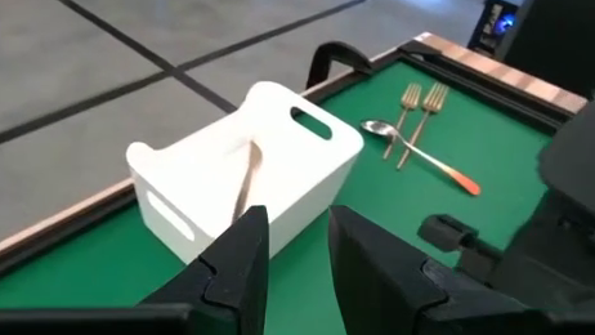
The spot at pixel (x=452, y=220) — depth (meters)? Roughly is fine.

Depth: 0.35 meters.

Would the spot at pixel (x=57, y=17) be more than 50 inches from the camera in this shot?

Yes

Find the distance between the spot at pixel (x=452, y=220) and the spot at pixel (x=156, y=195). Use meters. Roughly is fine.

Estimated: 0.24 meters.

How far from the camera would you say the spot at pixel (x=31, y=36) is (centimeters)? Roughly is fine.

Depth: 221 centimeters.

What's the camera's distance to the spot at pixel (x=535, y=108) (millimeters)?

About 685 millimeters from the camera.

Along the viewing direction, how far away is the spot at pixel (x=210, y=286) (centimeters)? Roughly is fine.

It's 6 centimeters away.

